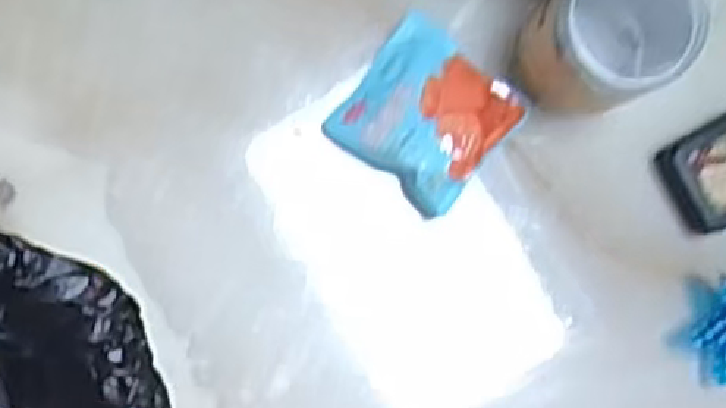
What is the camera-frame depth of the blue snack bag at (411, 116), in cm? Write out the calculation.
Edge pixels: (446, 30), (348, 154)
True span across the line of sight ≈ 10.2 cm
Span in the image = √((446 - 348)² + (154 - 30)²) = 158 px
Focal length ≈ 1040 px
Distance = focal length × true span / span in the image = 1040 × 10.2 / 158 = 67.1 cm
